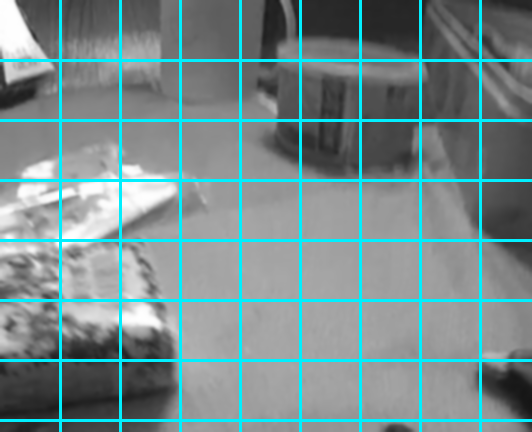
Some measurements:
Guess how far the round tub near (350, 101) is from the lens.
0.307 meters
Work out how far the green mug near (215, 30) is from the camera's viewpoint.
0.413 meters
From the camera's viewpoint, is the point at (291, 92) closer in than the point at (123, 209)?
No
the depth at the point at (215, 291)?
0.215 meters
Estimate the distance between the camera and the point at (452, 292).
0.227 meters
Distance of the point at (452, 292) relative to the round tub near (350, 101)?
0.124 meters
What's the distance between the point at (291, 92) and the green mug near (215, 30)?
0.122 meters
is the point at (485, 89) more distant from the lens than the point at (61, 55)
No
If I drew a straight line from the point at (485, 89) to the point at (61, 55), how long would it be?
0.347 meters
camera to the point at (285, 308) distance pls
0.210 meters
